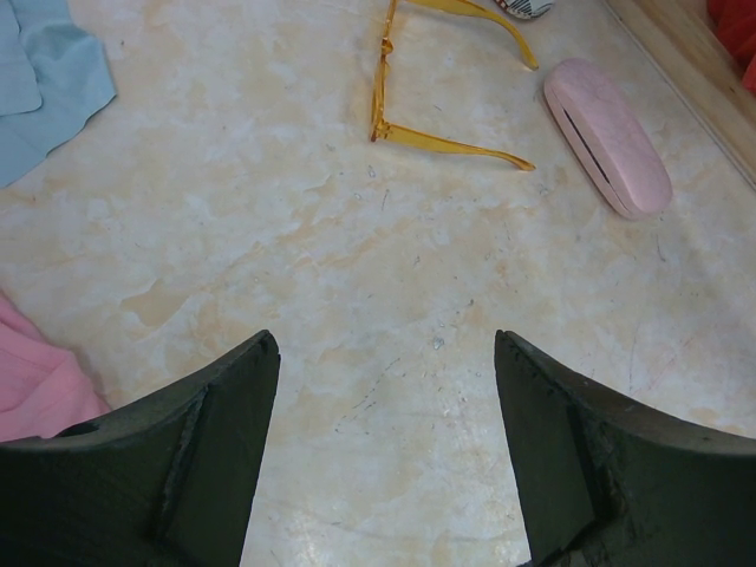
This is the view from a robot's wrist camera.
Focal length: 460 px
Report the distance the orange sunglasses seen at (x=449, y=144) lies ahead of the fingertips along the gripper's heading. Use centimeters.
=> Around 23.4 cm to go.
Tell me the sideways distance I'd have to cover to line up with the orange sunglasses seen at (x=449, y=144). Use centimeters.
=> Best guess: 4.8 cm to the right.
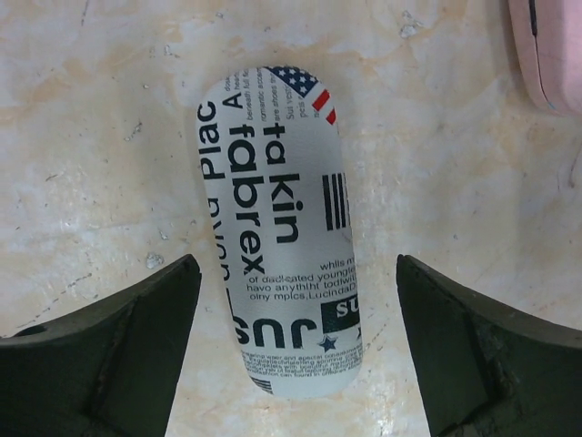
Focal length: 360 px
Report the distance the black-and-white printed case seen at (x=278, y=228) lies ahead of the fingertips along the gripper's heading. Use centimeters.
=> Around 1.0 cm to go.
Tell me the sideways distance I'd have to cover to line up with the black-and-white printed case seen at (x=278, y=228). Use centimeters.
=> Best guess: 0.8 cm to the left.
